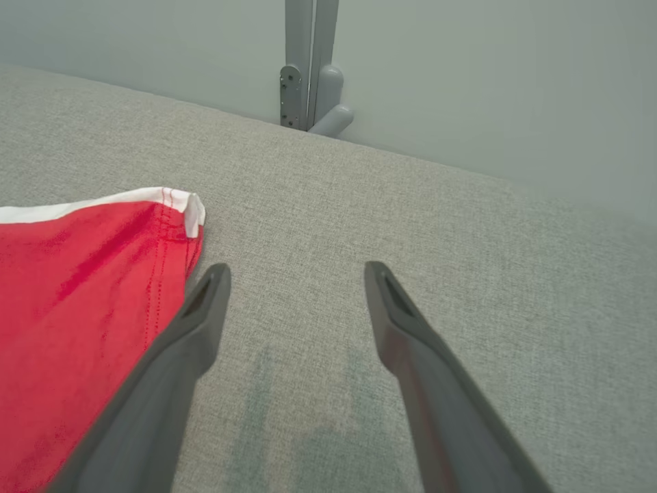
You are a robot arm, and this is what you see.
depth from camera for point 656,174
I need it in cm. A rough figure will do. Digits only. 53
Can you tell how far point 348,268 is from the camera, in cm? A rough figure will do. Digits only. 23
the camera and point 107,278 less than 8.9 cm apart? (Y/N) N
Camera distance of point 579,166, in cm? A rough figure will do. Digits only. 54
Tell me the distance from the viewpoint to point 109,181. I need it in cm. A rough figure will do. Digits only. 23
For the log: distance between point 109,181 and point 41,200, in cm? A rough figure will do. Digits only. 5
